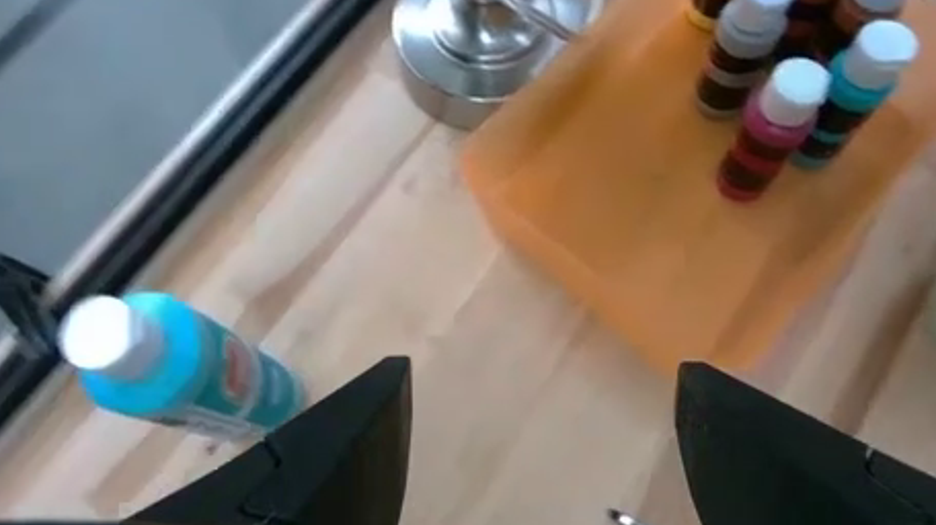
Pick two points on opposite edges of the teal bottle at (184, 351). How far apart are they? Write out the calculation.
True size ≈ 4.9 cm
Edge pixels: (168, 426), (194, 308)
Size in the image = √((194 − 168)² + (426 − 308)²) = 121 px
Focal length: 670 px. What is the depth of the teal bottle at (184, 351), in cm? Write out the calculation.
Depth = focal length × true size ÷ size in the image = 670 × 4.9 ÷ 121 = 27.1 cm
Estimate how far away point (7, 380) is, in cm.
38.5
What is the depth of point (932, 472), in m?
0.352
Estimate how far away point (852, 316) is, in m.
0.383
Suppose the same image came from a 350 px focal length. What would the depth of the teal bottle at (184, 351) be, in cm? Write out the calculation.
Depth = focal length × true size ÷ size in the image = 350 × 4.9 ÷ 121 = 14.2 cm
